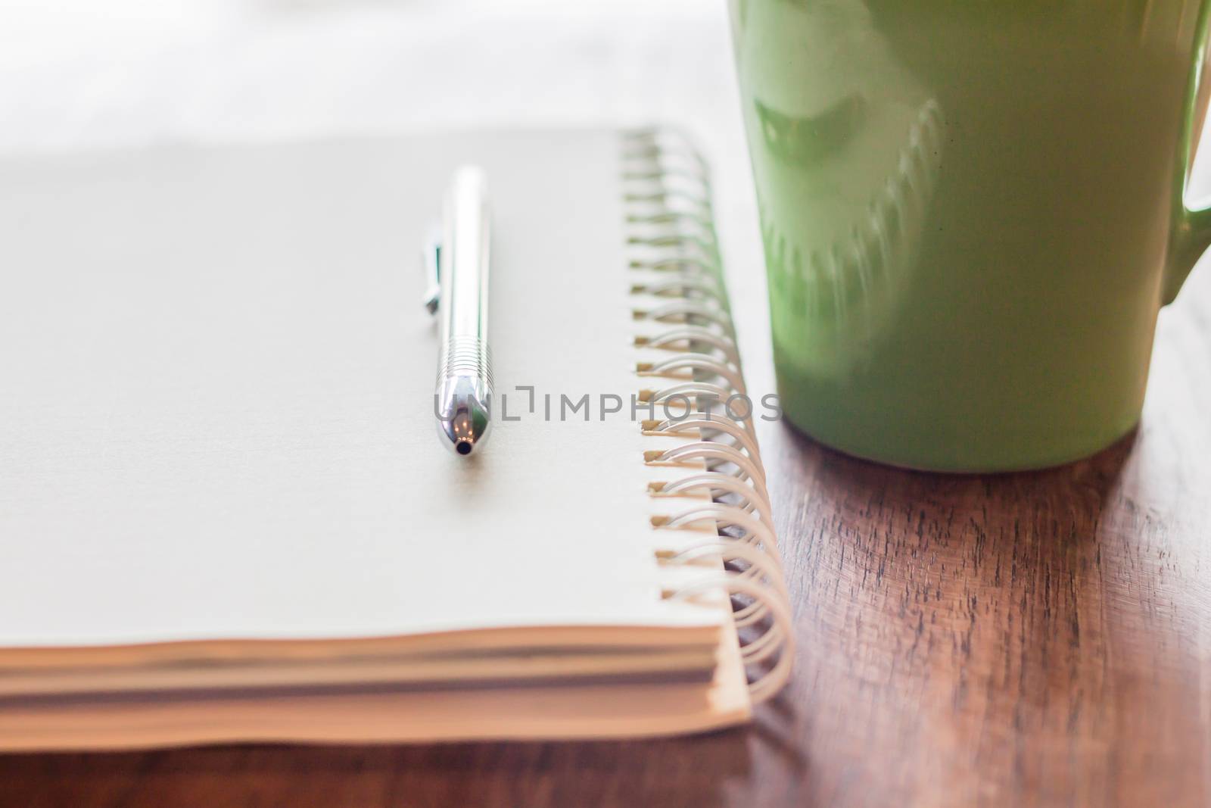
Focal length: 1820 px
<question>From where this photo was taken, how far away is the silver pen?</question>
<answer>376 millimeters</answer>
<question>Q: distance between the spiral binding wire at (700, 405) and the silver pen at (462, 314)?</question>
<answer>53 millimeters</answer>
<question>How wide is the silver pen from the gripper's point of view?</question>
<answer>12 millimeters</answer>
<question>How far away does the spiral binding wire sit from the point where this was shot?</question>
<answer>379 millimeters</answer>
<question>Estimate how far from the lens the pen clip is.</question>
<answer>404 millimeters</answer>
